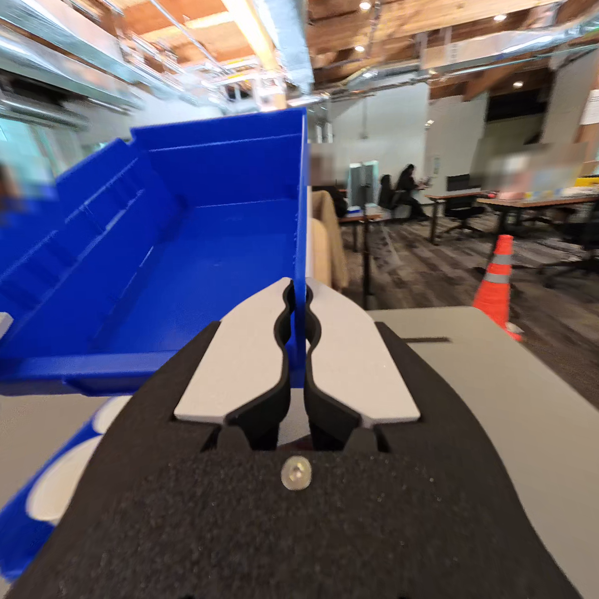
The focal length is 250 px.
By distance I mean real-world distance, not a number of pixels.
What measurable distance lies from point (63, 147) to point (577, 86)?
953.2 centimetres

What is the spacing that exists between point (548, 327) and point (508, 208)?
1145mm

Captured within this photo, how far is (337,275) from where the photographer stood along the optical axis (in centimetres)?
189.8

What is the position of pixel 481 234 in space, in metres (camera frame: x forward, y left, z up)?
(4.315, -3.125, 1.117)

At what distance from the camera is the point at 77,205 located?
22.4 cm

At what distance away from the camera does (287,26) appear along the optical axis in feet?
8.29

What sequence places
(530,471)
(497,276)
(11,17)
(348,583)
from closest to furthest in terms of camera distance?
(348,583)
(530,471)
(497,276)
(11,17)

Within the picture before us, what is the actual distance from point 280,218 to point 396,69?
223.20 inches

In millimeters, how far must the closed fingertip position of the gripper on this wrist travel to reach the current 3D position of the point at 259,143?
243

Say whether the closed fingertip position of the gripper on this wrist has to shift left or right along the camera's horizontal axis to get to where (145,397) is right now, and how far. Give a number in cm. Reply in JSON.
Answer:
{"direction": "left", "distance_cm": 4.1}

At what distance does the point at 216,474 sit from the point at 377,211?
8.316 ft

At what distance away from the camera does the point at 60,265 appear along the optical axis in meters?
0.20

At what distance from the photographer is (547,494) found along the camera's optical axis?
300mm

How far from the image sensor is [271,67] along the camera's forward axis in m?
3.82

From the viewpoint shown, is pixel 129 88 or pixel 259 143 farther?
pixel 129 88

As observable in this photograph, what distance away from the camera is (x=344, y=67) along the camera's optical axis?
14.799 feet

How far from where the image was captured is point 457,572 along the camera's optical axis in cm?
3.8

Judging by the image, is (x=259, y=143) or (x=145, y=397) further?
(x=259, y=143)

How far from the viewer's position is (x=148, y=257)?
11.35 inches

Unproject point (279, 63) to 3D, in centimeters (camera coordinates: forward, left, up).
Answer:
(377.5, 30.7, 354.1)

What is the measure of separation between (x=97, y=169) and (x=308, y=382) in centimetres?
30.6

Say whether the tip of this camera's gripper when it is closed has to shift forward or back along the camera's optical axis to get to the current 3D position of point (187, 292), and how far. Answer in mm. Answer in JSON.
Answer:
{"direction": "forward", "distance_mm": 102}

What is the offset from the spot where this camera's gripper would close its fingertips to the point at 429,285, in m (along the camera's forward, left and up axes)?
(2.486, -1.360, 0.132)

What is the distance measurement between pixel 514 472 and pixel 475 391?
0.14 metres

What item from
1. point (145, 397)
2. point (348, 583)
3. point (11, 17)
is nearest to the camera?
point (348, 583)

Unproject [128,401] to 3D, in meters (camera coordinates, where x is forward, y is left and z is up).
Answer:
(0.067, 0.045, -0.027)

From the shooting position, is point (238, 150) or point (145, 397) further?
point (238, 150)
